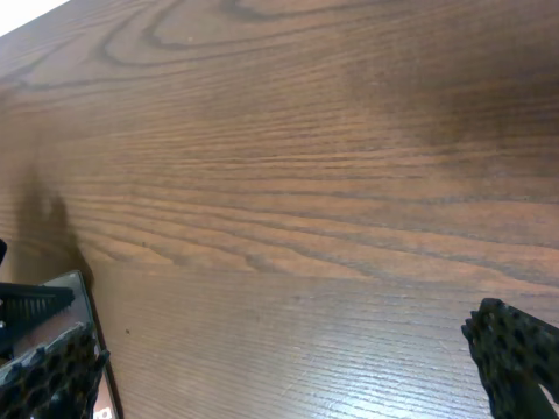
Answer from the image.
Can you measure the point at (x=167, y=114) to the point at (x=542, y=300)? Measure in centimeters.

Best guess: 33.9 centimeters.

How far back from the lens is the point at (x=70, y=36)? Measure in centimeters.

About 49.2 centimeters.

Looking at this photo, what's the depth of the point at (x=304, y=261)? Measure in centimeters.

I'd say 28.1 centimeters.

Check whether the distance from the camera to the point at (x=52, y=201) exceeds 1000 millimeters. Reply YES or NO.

NO

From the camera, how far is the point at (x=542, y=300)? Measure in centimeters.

Looks like 20.9 centimeters.

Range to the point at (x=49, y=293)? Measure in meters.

Its depth is about 0.359 meters.

